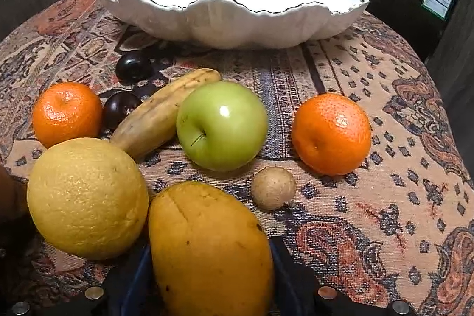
check: width of the small tan round fruit seen at (273, 186) < 5.7cm? Yes or no? Yes
Before I do anything, I need to know how wide the green apple is. (in cm) Approximately 4.7cm
Give the depth of the green apple relative to the camera. (in cm) Approximately 12.2cm
which is deeper the mango or the short banana The short banana
